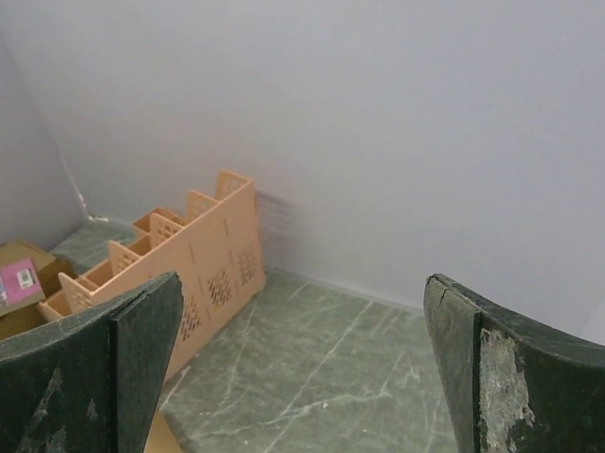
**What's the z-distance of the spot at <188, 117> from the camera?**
It's 79.0 cm away.

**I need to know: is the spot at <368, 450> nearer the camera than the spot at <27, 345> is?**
no

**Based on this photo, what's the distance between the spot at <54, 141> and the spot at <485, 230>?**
roughly 98.7 cm

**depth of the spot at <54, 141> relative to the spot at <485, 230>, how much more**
Around 33.1 cm, I think.

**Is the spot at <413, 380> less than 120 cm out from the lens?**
yes

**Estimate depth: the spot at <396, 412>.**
The spot at <396, 412> sits about 67.7 cm away.

